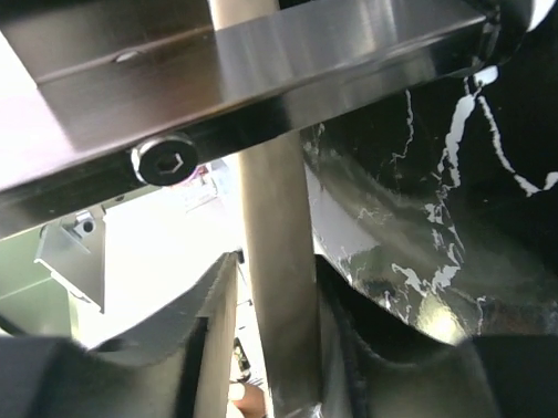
distance from camera to point (171, 213)? Reply in plain English.
=> Depth: 2.847 meters.
Along the viewing direction, how far away is point (556, 16)? Reply in plain English.
=> I'd say 0.066 meters.
Can you tell me which is farther away, point (62, 222) or point (312, 290)? Reply in plain English.
=> Point (62, 222) is farther.
Give me the range from the camera to point (113, 81). Reply in plain English.
=> The camera is 0.065 meters from point (113, 81).
How much distance lies between point (113, 81) and point (62, 222), point to point? Reply in plain English.
=> 1.077 meters or so.
What's the camera's distance to point (448, 20)? Reply in plain English.
=> Depth: 0.069 meters.
At what distance from the camera does point (199, 383) appear? Reply in plain English.
=> Looks like 0.070 meters.
